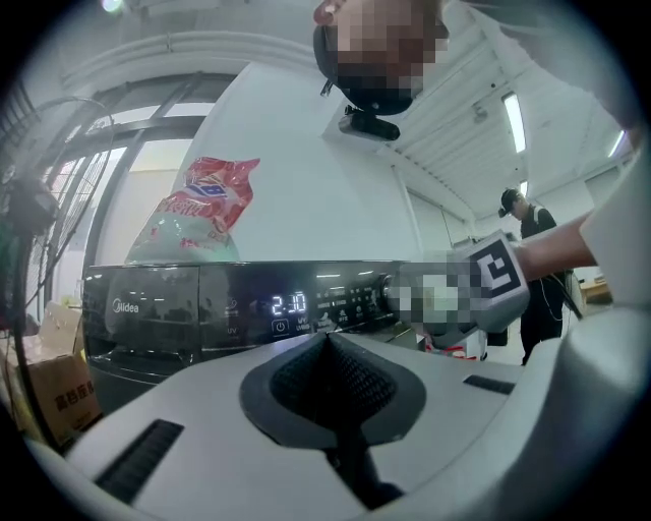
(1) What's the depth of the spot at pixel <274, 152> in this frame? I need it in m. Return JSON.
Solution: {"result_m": 1.173}
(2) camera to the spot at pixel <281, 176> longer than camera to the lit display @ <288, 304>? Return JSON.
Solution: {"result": true}
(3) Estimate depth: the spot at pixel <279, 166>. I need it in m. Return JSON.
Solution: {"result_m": 1.165}
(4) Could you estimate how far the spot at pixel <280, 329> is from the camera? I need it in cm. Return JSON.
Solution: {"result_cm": 16.7}
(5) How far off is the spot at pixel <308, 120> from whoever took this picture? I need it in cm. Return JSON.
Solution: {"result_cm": 149.0}
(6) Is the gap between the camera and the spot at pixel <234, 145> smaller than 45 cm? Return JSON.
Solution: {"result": false}
